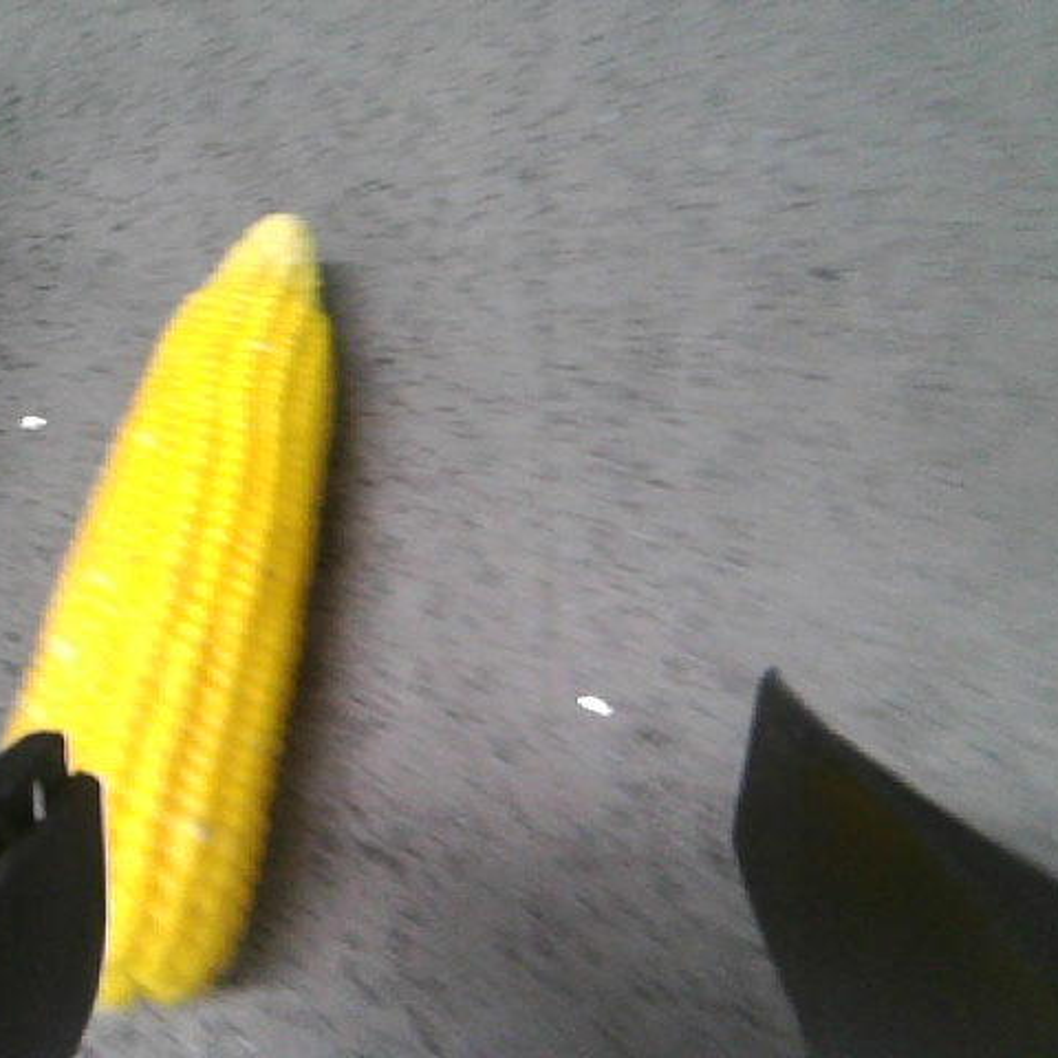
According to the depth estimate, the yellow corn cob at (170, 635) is 20.6 cm from the camera.
